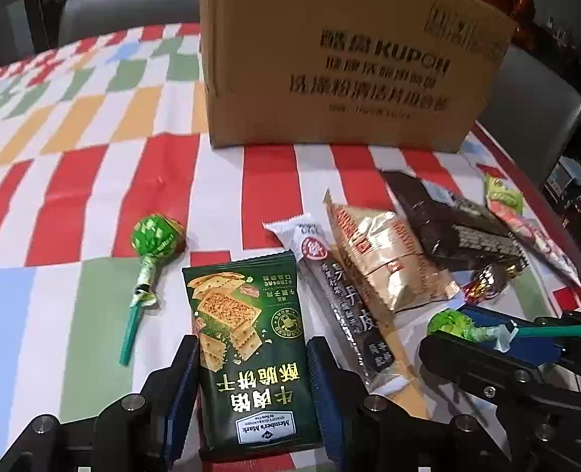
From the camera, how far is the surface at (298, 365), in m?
It's roughly 0.110 metres from the lens.
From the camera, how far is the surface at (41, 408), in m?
It's roughly 0.092 metres from the lens.
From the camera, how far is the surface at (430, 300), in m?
It's roughly 0.154 metres from the lens.
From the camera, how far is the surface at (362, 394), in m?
It's roughly 0.083 metres from the lens.
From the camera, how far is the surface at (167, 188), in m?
It's roughly 0.187 metres from the lens.
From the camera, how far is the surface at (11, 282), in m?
It's roughly 0.127 metres from the lens.
